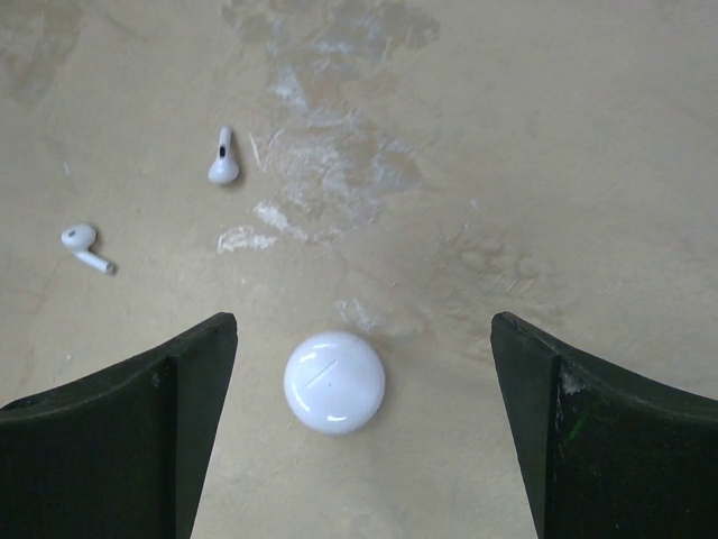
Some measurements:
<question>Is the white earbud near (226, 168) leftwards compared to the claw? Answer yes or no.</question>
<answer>Yes</answer>
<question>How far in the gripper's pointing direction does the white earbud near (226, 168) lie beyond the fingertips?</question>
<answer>0.11 m</answer>
